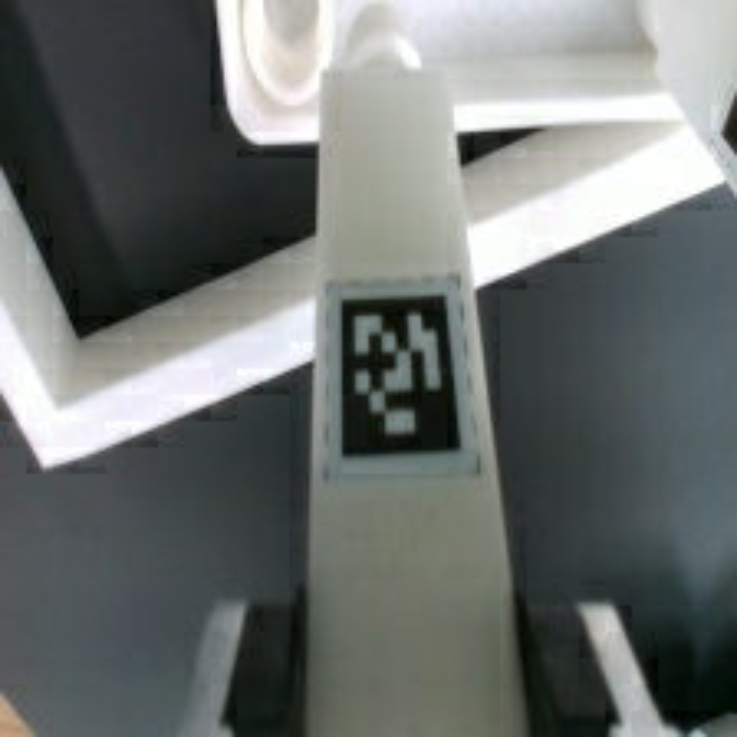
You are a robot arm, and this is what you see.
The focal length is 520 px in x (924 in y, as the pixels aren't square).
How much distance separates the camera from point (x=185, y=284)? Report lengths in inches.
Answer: 10.5
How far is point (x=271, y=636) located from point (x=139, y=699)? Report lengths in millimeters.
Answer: 390
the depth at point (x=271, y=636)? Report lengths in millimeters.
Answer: 74
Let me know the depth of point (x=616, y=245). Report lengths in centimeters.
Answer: 27.7
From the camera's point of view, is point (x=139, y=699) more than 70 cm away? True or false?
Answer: false
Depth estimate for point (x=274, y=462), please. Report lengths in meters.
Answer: 0.319
